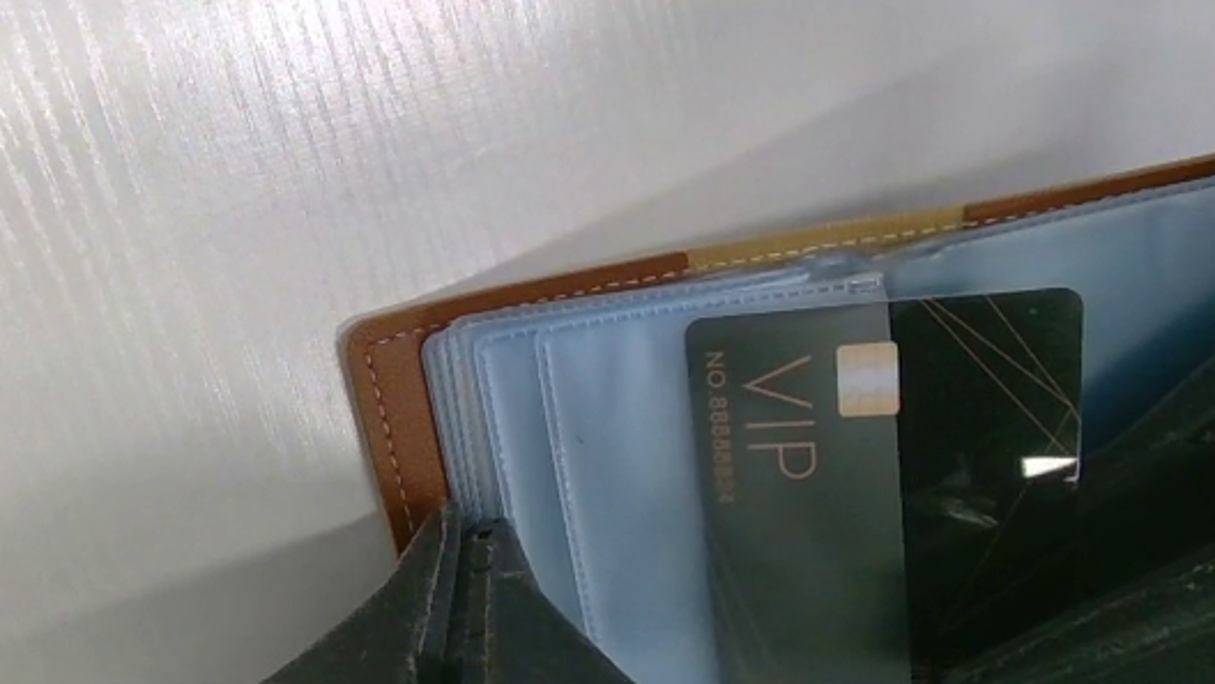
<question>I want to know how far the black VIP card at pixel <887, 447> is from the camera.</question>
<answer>approximately 13 cm</answer>
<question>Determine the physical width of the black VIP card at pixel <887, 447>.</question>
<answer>approximately 5 cm</answer>
